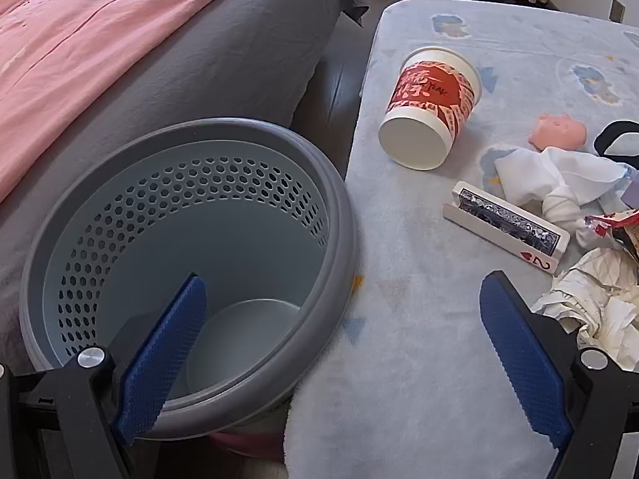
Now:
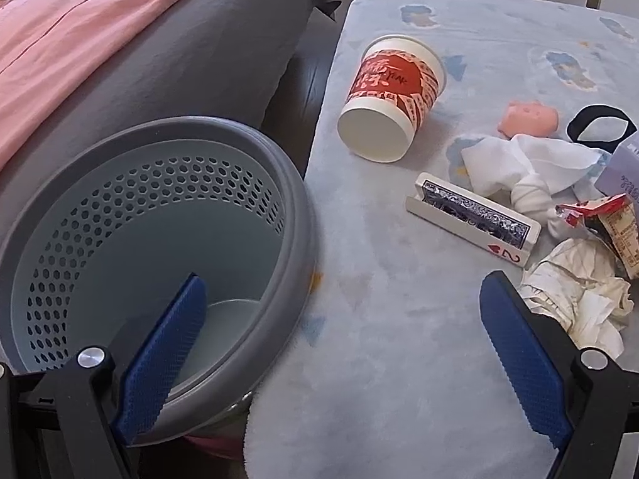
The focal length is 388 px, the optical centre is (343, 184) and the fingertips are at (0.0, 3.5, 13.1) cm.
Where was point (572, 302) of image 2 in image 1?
[599, 307]
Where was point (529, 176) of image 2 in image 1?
[560, 188]
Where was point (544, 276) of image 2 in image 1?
[573, 283]
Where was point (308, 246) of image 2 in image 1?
[351, 249]
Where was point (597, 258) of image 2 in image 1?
[621, 267]
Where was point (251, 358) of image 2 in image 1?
[295, 355]
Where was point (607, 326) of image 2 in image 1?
[631, 330]
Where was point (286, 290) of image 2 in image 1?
[331, 290]
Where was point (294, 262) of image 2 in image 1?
[339, 264]
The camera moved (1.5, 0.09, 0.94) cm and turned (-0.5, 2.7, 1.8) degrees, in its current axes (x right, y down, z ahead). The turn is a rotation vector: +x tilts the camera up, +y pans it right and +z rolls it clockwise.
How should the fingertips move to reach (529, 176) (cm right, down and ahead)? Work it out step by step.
Same point in image 1: (560, 188)
Lens distortion: too large to triangulate
Depth by eye ≈ 22.5 cm
Right of the camera ≈ 11.8 cm
Down from the camera ≈ -0.5 cm
From the fingertips = (right, down, depth) − fingertips = (11.8, -0.5, 22.5) − (0.0, 3.5, 13.1) = (11.8, -4.0, 9.4) cm
Between the fingers? no
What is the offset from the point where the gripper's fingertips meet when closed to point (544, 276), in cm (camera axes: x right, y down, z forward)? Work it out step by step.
Same point in image 1: (573, 283)
Lens distortion: too large to triangulate
Depth by eye ≈ 17.8 cm
Right of the camera ≈ 10.5 cm
Down from the camera ≈ 4.8 cm
From the fingertips = (right, down, depth) − fingertips = (10.5, 4.8, 17.8) − (0.0, 3.5, 13.1) = (10.5, 1.3, 4.7) cm
Between the fingers? no
